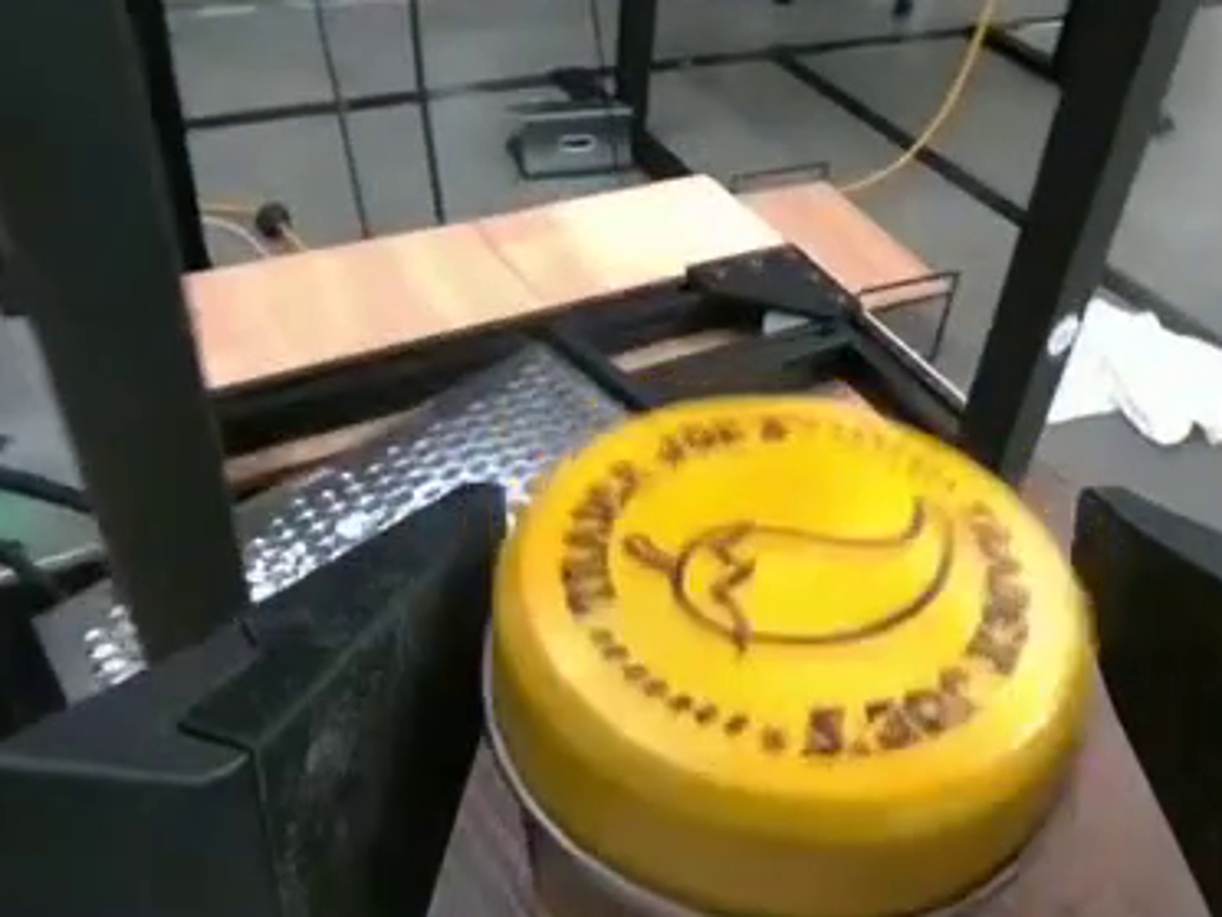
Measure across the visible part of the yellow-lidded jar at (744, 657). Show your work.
Physical span ≈ 4.6 cm
Endpoints: (490, 637), (1092, 685)
Span in pixels = √((1092 - 490)² + (685 - 637)²) = 604 px
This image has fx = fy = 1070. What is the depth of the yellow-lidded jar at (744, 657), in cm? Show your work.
Depth = focal length · physical span / span in pixels = 1070 · 4.6 / 604 = 8.1 cm
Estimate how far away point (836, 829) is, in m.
0.069
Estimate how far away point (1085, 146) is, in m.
0.216
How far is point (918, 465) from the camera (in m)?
0.095
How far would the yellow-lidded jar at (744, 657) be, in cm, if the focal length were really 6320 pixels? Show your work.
Depth = focal length · physical span / span in pixels = 6320 · 4.6 / 604 = 48.1 cm
